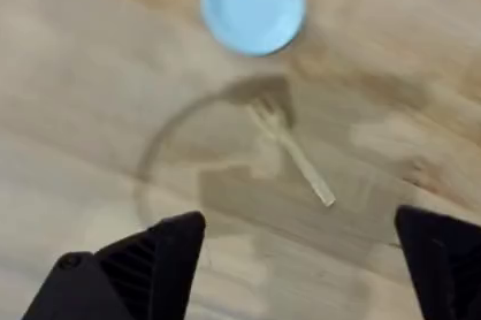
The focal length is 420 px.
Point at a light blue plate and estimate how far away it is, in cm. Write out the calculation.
Position in the image: (252, 12)
Opposite edges: (205, 20), (303, 20)
Size in pixels = 303 - 205 = 98 px
Real size ≈ 7.7 cm
Distance from the camera = focal length × real size / size in pixels = 420 × 7.7 / 98 = 33.0 cm
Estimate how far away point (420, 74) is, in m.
0.37
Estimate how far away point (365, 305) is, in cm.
40.3
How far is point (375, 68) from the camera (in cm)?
36.3
